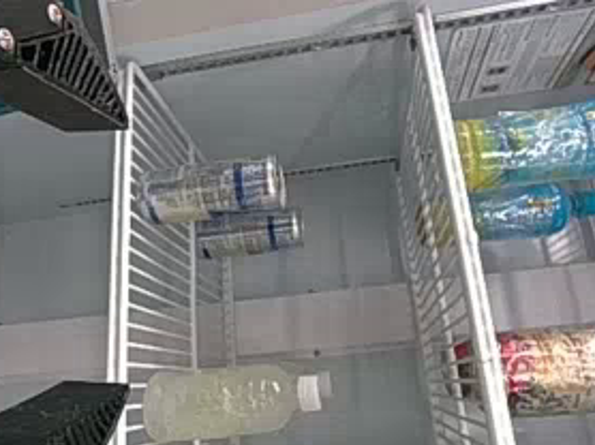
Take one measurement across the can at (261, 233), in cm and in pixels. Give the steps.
Physical size: about 12.9 cm
Edge pixels: (197, 238), (301, 230)
Size in the image = sqrt((301 - 197)^2 + (238 - 230)^2) = 104 px
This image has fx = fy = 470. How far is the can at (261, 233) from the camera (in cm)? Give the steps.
Distance from the camera = focal length * physical size / size in the image = 470 * 12.9 / 104 = 58.3 cm
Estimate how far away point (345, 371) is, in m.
0.679
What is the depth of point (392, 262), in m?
0.716
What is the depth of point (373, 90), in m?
0.543
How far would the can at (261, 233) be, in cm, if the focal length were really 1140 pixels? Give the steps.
Distance from the camera = focal length * physical size / size in the image = 1140 * 12.9 / 104 = 141.4 cm
